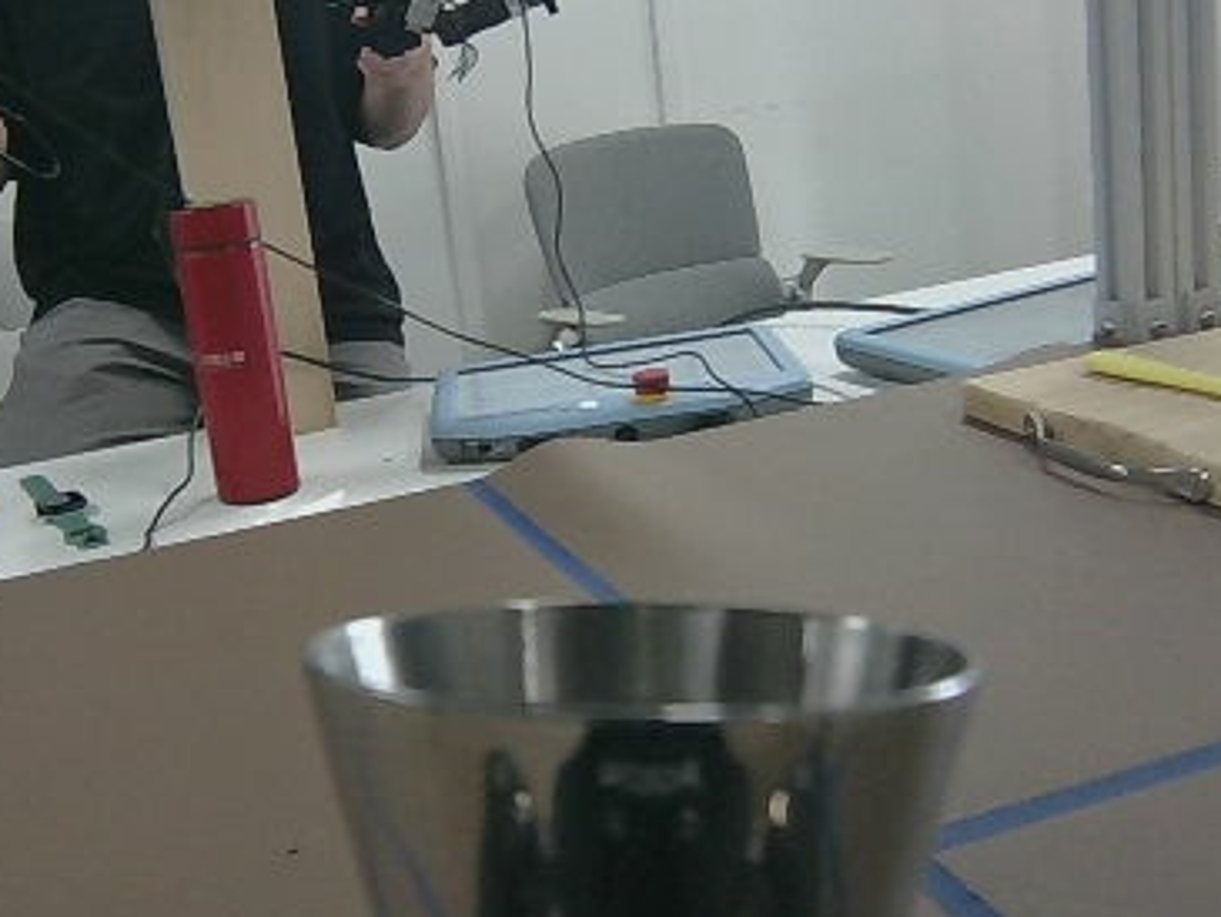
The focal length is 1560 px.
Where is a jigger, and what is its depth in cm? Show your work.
Location: (643, 821)
Endpoints: (366, 886), (914, 886)
Apparent size = 914 − 366 = 548 px
Physical size ≈ 7.3 cm
Distance from the camera = focal length × physical size / apparent size = 1560 × 7.3 / 548 = 20.8 cm
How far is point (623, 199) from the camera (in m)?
2.584
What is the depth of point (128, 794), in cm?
48.8
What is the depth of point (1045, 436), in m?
0.692
